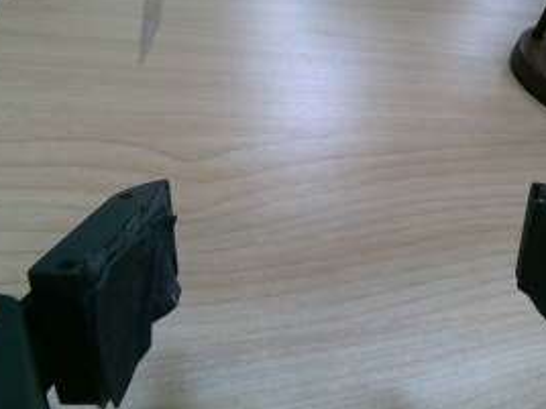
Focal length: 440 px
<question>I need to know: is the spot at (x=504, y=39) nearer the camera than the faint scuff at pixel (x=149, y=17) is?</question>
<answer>no</answer>
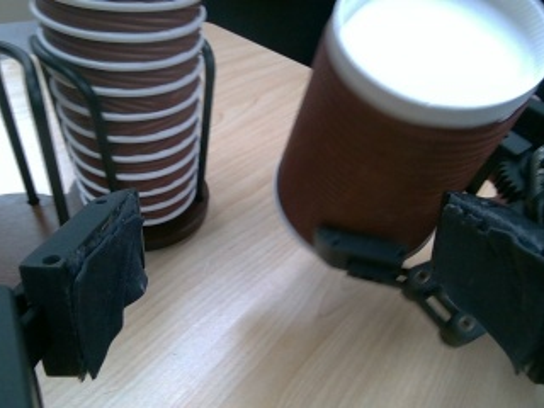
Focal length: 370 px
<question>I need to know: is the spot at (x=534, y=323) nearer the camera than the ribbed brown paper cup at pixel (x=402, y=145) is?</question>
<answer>yes</answer>
